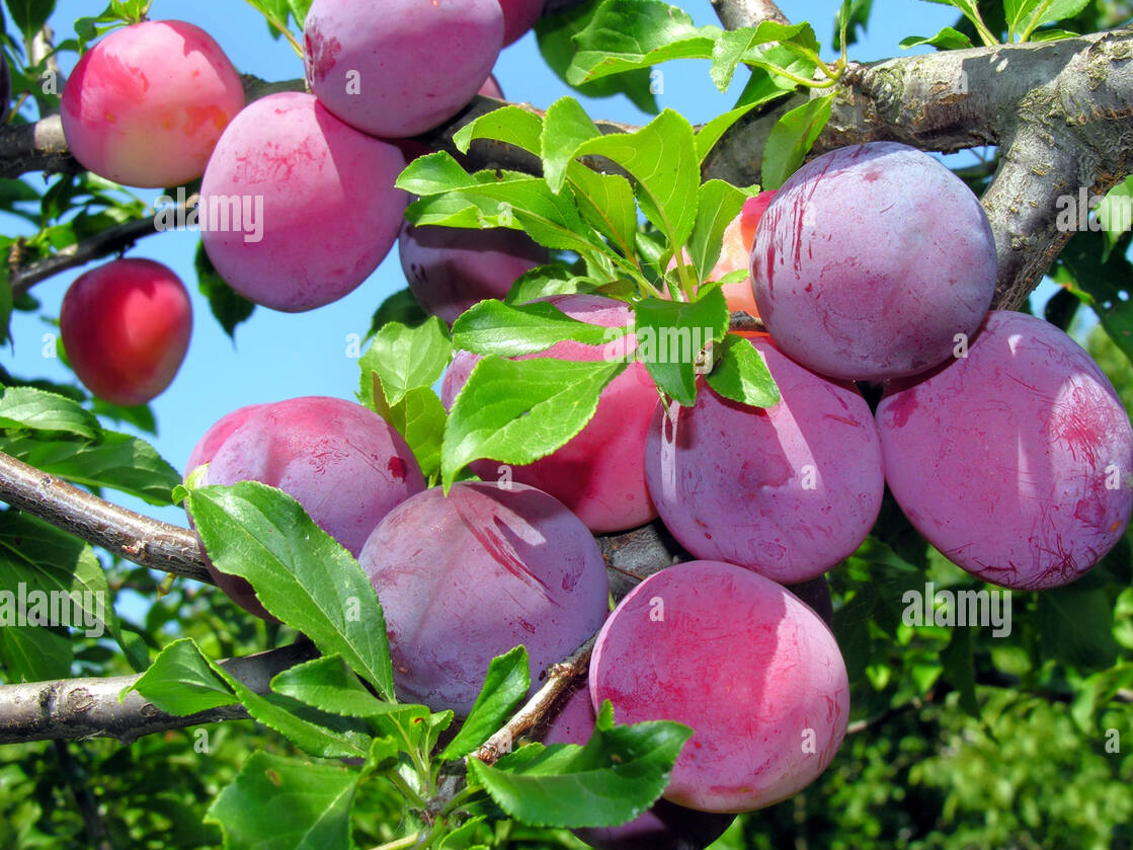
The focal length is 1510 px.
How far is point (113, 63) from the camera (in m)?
0.376
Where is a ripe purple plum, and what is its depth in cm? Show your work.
Location: (1014, 456)
Edge pixels: (964, 356), (1071, 580)
Apparent size = √((1071 − 964)² + (580 − 356)²) = 248 px
Actual size ≈ 4.7 cm
Depth = focal length × actual size / apparent size = 1510 × 4.7 / 248 = 28.6 cm
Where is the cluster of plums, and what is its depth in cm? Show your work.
Location: (735, 486)
Edge pixels: (248, 605), (1083, 355)
Apparent size = √((1083 − 248)² + (605 − 355)²) = 872 px
Actual size ≈ 16.2 cm
Depth = focal length × actual size / apparent size = 1510 × 16.2 / 872 = 28.1 cm
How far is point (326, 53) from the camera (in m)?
0.342
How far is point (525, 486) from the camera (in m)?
0.297
